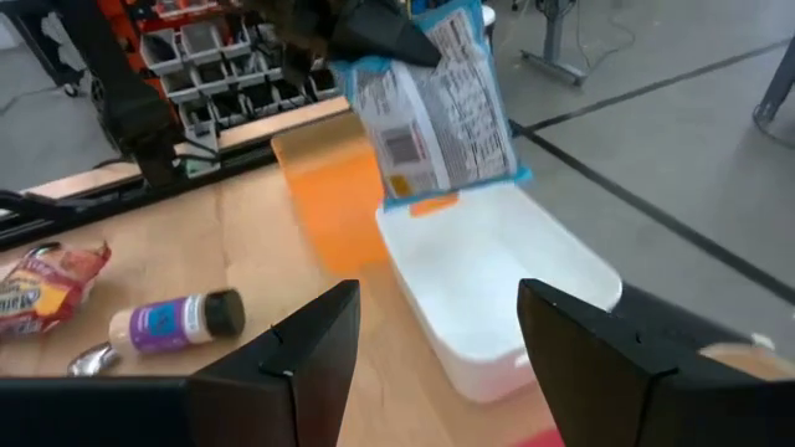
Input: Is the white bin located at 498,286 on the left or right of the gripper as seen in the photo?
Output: right
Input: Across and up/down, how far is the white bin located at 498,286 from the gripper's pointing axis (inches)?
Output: right: 3.5 in, down: 5.6 in
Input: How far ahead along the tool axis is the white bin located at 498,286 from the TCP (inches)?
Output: 10.2 in
